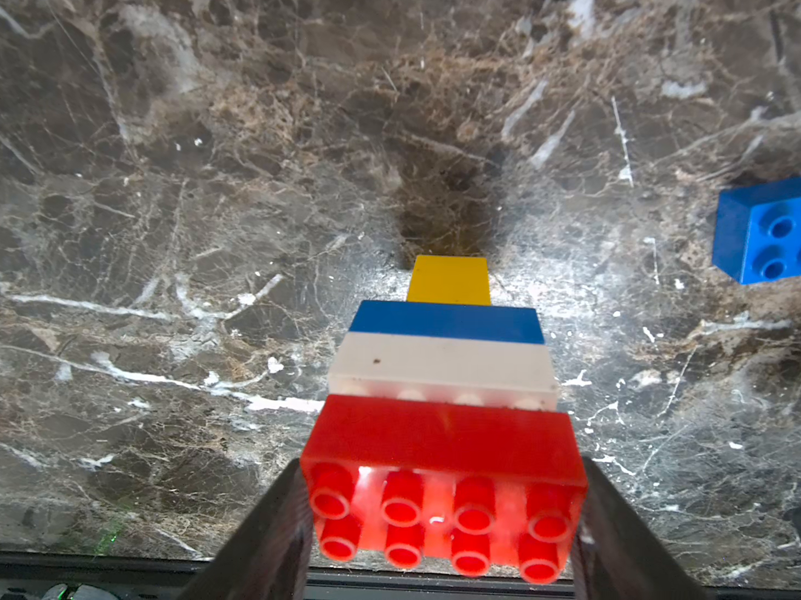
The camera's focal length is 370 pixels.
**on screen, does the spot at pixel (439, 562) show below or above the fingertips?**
below

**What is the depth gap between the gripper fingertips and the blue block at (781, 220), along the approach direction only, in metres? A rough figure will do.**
0.07 m

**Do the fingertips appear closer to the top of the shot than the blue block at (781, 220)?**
no

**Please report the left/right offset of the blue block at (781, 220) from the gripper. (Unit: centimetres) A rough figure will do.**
12 cm to the right

